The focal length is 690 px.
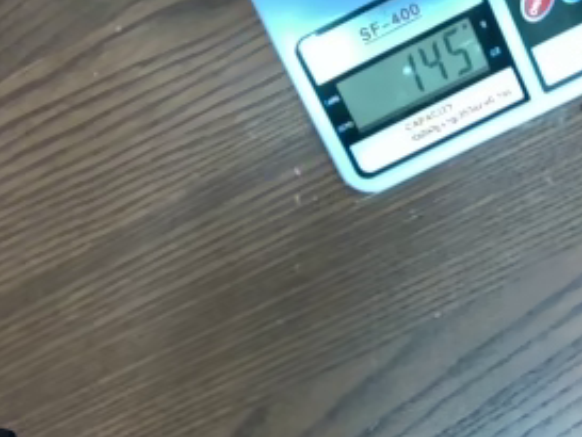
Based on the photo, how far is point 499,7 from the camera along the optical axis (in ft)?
0.777

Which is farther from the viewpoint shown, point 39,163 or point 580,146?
point 39,163

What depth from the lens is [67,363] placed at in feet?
1.000

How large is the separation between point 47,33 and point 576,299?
0.770 ft

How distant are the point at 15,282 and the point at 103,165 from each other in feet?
0.208

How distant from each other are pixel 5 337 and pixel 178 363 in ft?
0.244

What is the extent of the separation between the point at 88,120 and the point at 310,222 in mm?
97

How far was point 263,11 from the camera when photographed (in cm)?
24.8

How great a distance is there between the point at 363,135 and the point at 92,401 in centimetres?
16.4

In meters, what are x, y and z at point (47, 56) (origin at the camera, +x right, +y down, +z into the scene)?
(-0.094, -0.064, 0.284)

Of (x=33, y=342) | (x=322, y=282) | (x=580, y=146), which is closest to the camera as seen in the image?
(x=580, y=146)

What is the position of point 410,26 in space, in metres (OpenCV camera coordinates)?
(0.042, -0.068, 0.242)

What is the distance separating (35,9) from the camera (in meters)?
0.281

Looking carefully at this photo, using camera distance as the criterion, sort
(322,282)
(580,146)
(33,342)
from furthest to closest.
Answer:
(33,342) → (322,282) → (580,146)

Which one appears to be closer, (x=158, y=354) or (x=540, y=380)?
(x=540, y=380)

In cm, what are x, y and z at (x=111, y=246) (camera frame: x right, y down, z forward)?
(-7.2, 1.1, 29.3)

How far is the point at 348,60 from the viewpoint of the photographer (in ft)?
0.813

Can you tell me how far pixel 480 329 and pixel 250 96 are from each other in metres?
0.131

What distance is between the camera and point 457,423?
0.934 ft

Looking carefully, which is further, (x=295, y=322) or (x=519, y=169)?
(x=295, y=322)

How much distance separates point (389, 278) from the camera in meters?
0.279

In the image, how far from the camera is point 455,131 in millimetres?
250

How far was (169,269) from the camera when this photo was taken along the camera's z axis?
291mm
